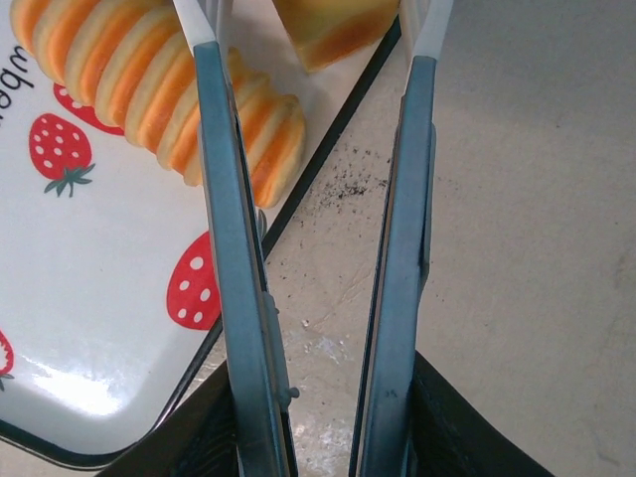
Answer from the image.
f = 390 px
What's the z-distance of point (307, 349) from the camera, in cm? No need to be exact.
24 centimetres, roughly.
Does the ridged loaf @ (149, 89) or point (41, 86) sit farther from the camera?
Point (41, 86) is the more distant one.
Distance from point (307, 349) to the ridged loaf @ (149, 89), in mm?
They're about 164 millimetres apart.
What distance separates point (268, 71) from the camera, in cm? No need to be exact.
It's roughly 21 centimetres from the lens.
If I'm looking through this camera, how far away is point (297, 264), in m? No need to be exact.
About 0.23 metres.
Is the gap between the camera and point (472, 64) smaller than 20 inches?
yes
